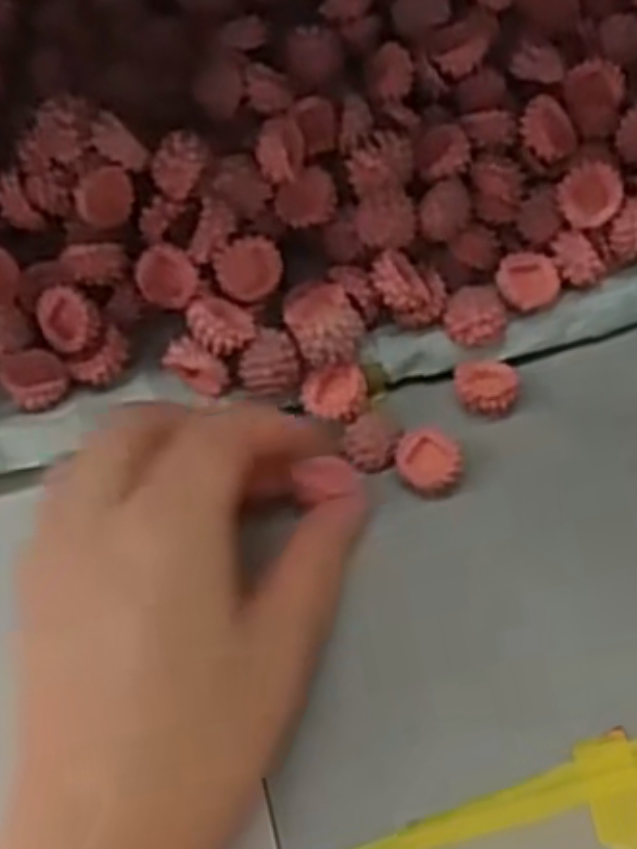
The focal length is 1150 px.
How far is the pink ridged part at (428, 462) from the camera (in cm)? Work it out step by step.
Opposite edges: (394, 463), (463, 463)
True size ≈ 2.1 cm
Size in the image = 463 - 394 = 69 px
Depth = focal length × true size / size in the image = 1150 × 2.1 / 69 = 35.0 cm
